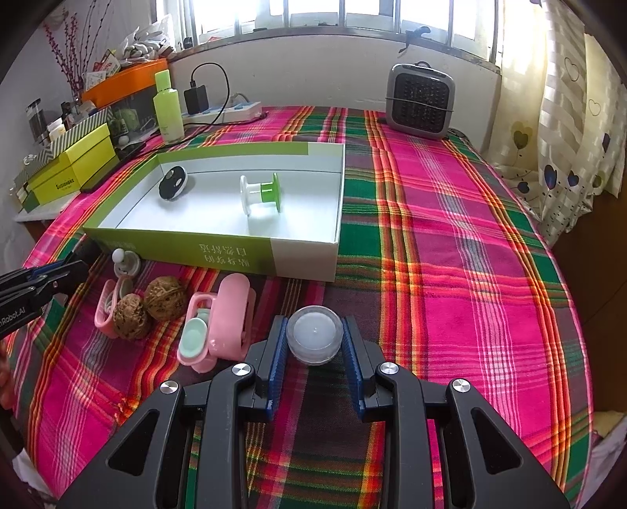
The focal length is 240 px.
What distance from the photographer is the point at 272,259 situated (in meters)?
0.144

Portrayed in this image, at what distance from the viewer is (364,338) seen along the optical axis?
0.429 ft

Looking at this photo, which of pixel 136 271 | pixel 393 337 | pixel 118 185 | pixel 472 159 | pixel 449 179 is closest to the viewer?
pixel 393 337

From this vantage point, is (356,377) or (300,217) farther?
(300,217)

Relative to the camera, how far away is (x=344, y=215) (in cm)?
20.1

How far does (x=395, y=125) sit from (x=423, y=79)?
0.345ft

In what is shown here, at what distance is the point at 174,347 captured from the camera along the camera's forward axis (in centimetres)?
12.6

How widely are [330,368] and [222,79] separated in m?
0.738

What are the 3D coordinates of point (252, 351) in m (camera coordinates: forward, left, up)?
(0.091, 0.024, -0.036)

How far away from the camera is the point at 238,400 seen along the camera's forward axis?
0.220 ft

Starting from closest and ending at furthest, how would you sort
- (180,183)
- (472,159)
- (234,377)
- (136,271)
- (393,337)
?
(234,377), (393,337), (136,271), (180,183), (472,159)

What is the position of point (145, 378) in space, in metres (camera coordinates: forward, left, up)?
(0.109, 0.101, -0.071)

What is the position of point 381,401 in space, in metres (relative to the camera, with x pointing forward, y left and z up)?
(0.067, -0.023, -0.045)

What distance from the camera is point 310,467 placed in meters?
0.085

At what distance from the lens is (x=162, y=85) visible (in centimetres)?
28.4

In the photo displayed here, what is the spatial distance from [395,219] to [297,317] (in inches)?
5.13

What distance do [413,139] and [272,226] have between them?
309mm

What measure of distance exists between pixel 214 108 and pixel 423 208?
0.506 meters

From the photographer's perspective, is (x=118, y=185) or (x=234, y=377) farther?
(x=118, y=185)

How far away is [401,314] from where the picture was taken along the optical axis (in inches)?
5.48

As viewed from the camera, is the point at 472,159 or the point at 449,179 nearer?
the point at 449,179

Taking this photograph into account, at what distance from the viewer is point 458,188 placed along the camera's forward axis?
24.1 centimetres

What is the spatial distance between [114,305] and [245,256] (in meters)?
0.104
